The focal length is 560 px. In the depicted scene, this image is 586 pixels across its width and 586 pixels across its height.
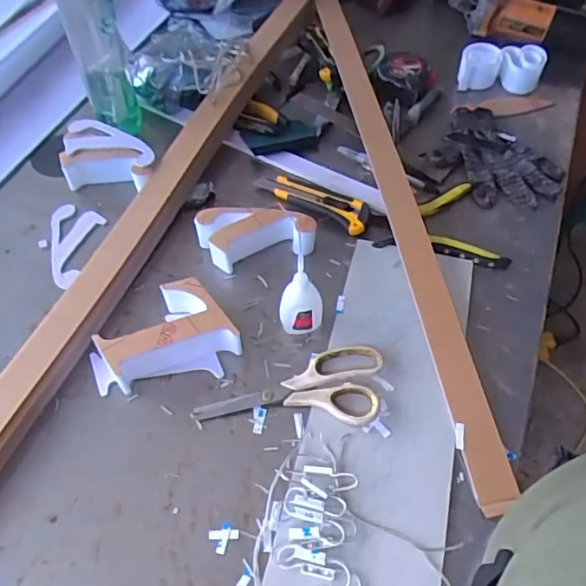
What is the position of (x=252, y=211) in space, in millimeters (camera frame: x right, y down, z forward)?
(-47, -95, 650)

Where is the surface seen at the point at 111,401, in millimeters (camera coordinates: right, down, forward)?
(-180, 108, 551)

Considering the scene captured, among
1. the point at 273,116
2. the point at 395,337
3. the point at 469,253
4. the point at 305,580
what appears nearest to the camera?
the point at 305,580

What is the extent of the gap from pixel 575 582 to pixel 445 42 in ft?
3.218

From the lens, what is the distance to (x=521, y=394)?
562mm

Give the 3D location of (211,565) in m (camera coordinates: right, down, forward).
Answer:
(-0.068, 0.226, 0.461)

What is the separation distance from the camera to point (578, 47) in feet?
3.013

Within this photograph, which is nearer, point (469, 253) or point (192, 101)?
point (469, 253)

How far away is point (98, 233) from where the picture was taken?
2.260 ft

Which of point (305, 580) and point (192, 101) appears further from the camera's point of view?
point (192, 101)

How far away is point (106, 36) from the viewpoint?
67.5 centimetres

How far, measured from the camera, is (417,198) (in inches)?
28.35

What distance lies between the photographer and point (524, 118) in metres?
0.828

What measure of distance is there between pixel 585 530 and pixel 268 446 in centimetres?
29.8

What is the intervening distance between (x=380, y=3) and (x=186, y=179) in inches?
21.88

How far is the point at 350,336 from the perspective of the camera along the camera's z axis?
1.945ft

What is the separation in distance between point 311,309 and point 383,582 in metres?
0.256

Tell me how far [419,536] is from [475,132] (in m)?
0.555

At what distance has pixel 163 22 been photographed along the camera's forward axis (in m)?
1.000

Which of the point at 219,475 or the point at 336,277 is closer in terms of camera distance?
the point at 219,475

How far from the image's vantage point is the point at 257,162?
757 millimetres

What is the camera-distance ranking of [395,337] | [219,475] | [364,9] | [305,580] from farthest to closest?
[364,9] → [395,337] → [219,475] → [305,580]

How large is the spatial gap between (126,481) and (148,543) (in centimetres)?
5.9
